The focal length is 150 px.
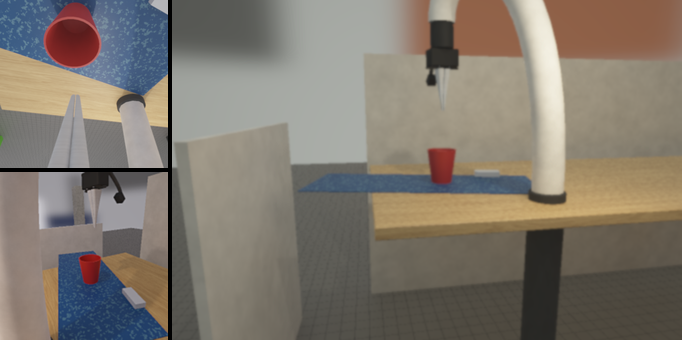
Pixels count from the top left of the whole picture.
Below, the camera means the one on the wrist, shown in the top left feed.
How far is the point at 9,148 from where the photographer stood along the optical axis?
2.429 metres

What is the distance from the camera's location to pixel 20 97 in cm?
47.7

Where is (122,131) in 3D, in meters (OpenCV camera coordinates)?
(0.515, 0.635, 1.979)

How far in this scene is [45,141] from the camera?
223.6 centimetres

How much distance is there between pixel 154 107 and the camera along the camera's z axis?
50.9 centimetres

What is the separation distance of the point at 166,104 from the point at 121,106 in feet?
0.536

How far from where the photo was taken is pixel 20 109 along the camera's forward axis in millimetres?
528

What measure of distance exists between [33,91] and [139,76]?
0.314m

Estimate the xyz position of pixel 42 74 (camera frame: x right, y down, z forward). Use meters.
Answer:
(-0.112, -0.025, 0.407)

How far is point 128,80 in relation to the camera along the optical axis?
41.5 cm

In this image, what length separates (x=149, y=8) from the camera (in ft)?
0.920

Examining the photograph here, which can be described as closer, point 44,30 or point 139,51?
point 44,30

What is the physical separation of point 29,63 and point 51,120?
152.8cm

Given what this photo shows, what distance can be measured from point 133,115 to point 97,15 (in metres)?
0.277

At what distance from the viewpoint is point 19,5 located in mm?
281
